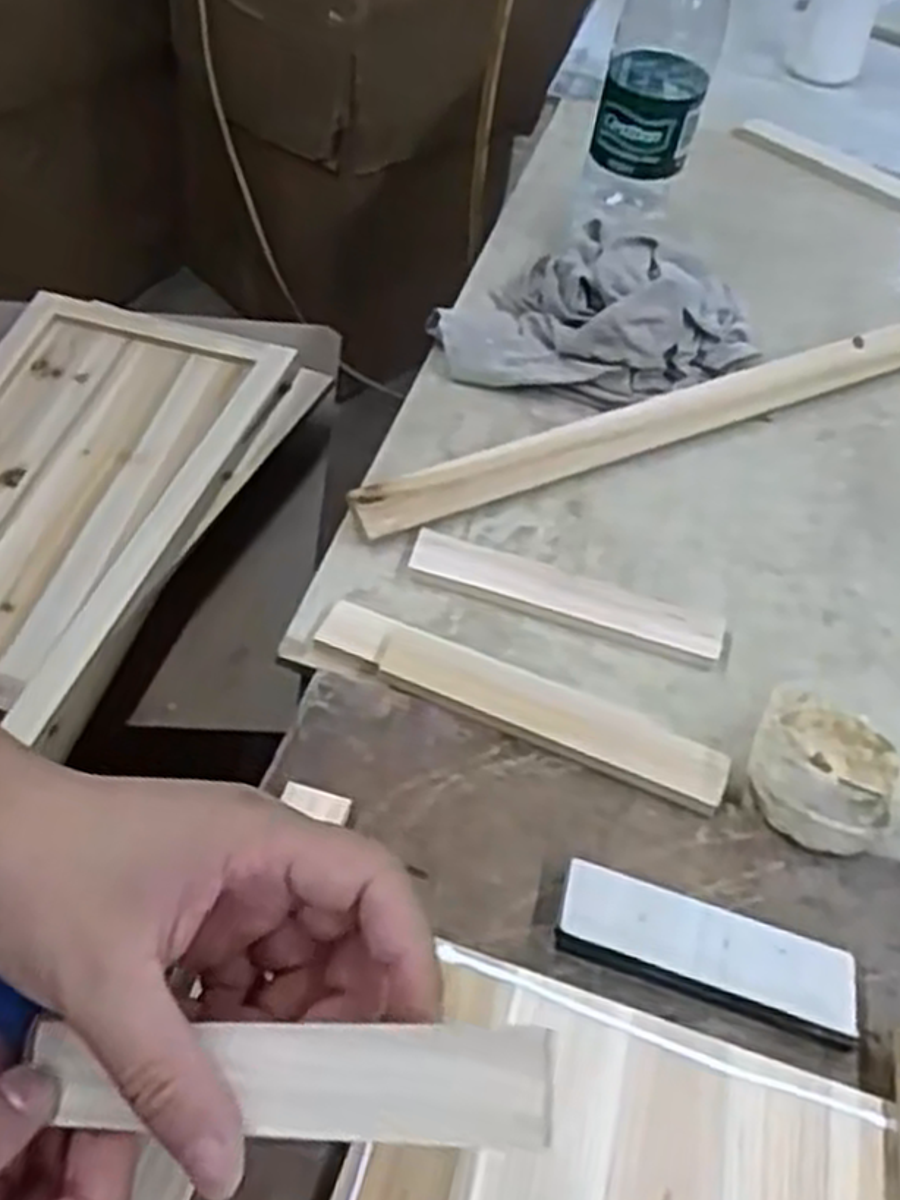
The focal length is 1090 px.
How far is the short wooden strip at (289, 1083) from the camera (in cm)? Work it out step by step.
Edge pixels: (26, 1060), (552, 1063)
Real span ≈ 14.3 cm
Span in the image = √((552 - 26)² + (1063 - 1060)²) = 526 px
Distance from the camera = focal length × real span / span in the image = 1090 × 14.3 / 526 = 29.6 cm
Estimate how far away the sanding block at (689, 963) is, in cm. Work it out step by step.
Edge pixels: (561, 900), (858, 1004)
Real span ≈ 12.1 cm
Span in the image = √((858 - 561)² + (1004 - 900)²) = 315 px
Distance from the camera = focal length × real span / span in the image = 1090 × 12.1 / 315 = 41.9 cm
